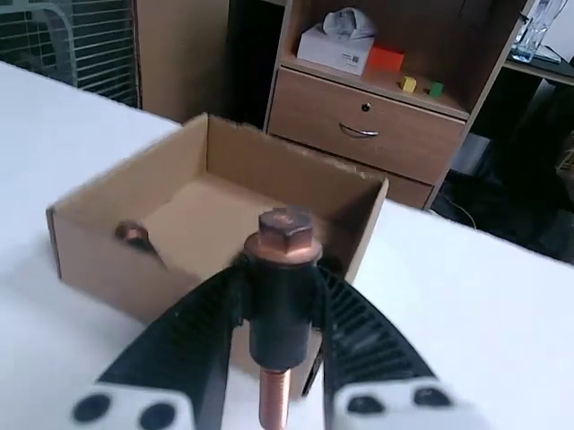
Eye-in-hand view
<question>What's the camera's distance to the surface at (490,287) in centimeters?</question>
<answer>30.9 cm</answer>
<question>Guess how far the surface at (286,322) is from the lens. (in centimeters)</question>
<answer>12.6 cm</answer>
<question>depth of the sleeved bolt at (284,260)
(in centimeters)</question>
<answer>11.7 cm</answer>
<question>Verify: the surface at (102,193) has smaller depth from the camera than the surface at (361,194).</question>
<answer>yes</answer>
<question>Looking at this photo, what's the depth of the surface at (503,130) in centimeters?</question>
<answer>161.7 cm</answer>
<question>What depth would a depth sensor at the camera report for the surface at (492,220) in centimeters?</question>
<answer>177.8 cm</answer>
<question>Depth of the surface at (446,18) from the viewer in centimeters?</question>
<answer>113.4 cm</answer>
<question>Estimate how far the sleeved bolt at (284,260) lies from the surface at (492,220) in the physical scene. (in centimeters)</question>
<answer>187.6 cm</answer>
